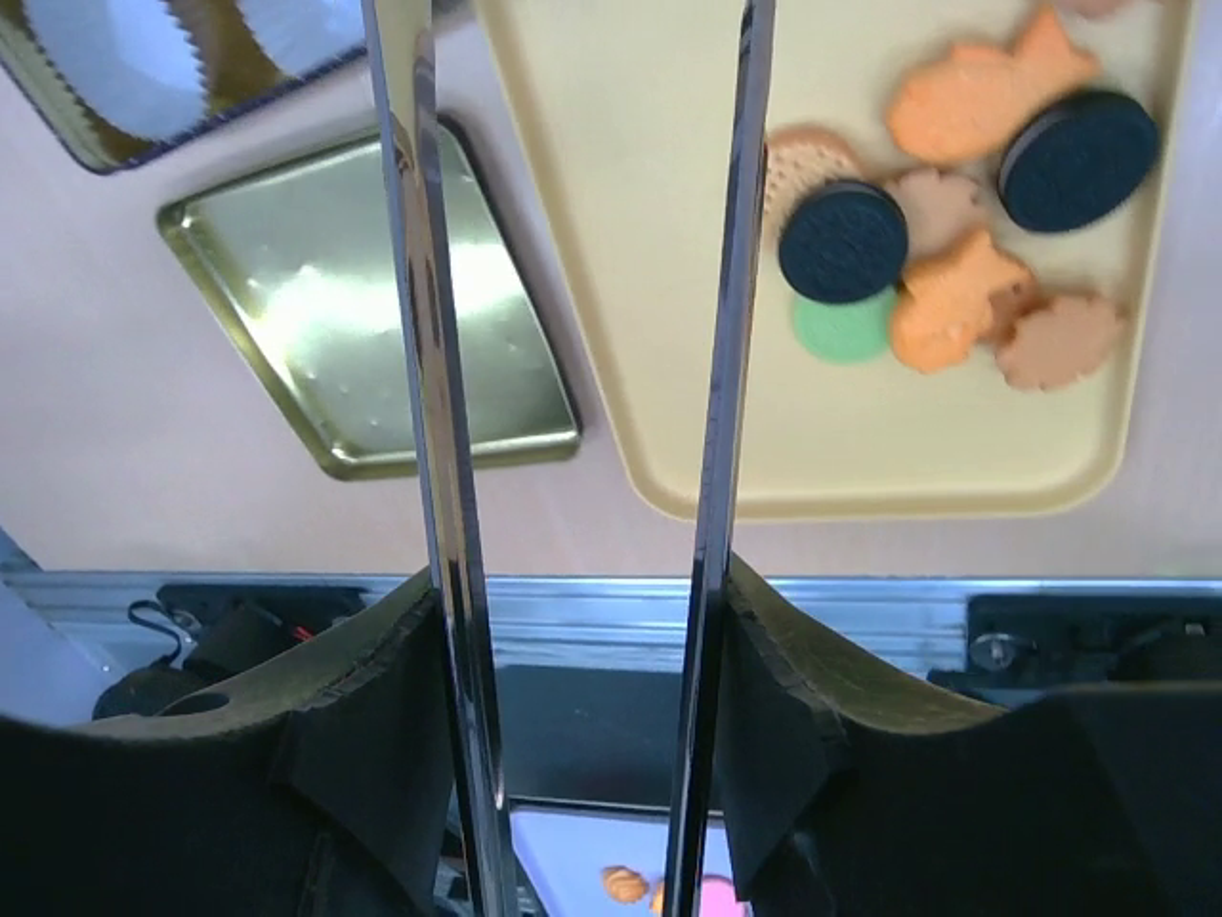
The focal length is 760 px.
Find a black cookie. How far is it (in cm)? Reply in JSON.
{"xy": [846, 234], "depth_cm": 26.8}
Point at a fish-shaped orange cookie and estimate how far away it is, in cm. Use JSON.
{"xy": [957, 109], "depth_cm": 24.1}
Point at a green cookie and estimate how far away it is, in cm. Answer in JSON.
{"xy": [846, 333], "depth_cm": 31.1}
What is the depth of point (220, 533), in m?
0.54
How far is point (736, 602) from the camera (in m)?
0.11
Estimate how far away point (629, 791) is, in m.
0.59
